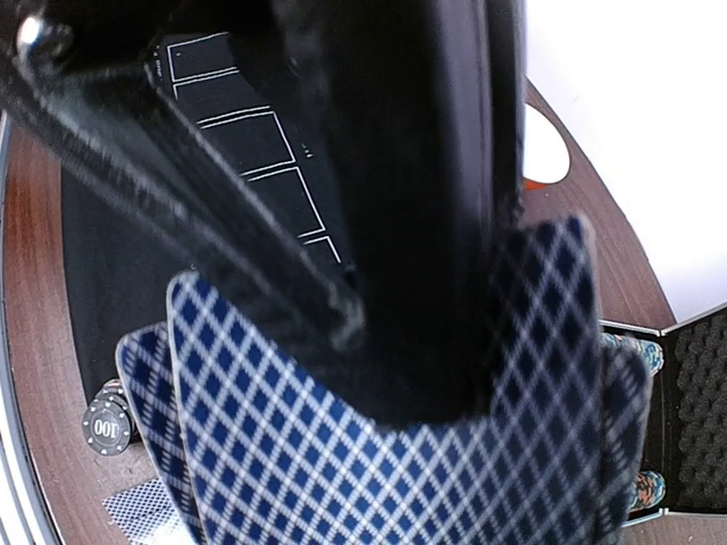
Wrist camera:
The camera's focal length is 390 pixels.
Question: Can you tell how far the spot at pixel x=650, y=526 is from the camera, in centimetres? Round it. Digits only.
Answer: 29

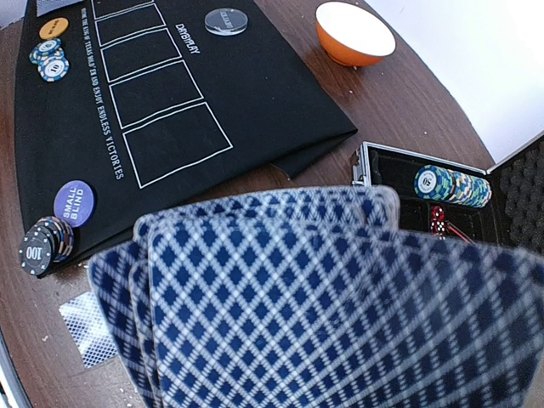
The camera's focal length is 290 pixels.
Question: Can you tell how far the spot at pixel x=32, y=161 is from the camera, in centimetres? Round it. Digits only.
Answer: 23

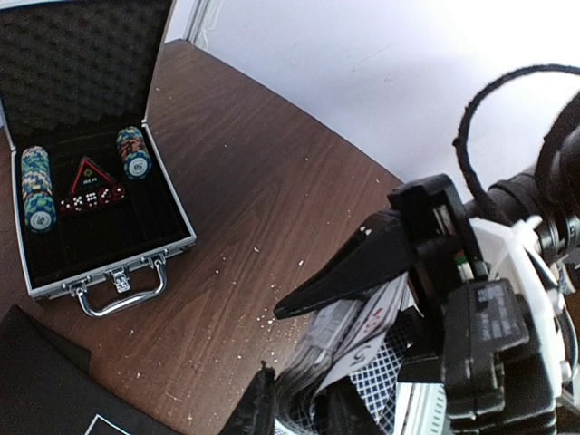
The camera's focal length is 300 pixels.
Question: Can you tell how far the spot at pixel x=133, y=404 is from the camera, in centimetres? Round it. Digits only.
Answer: 24

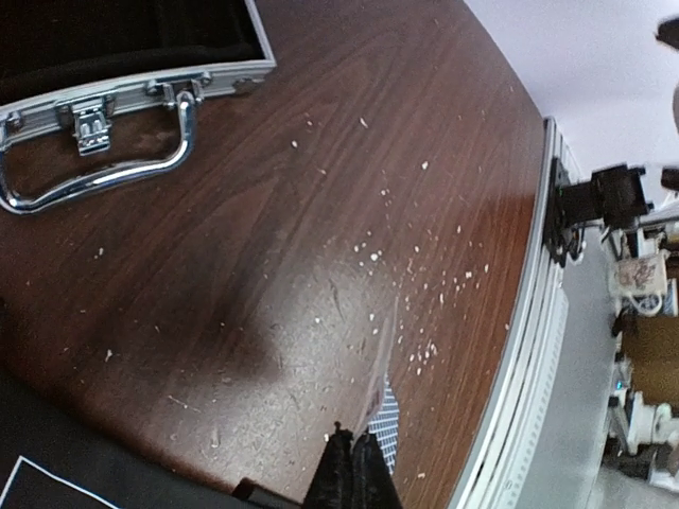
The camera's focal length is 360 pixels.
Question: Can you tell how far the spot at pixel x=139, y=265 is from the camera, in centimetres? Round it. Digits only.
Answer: 15

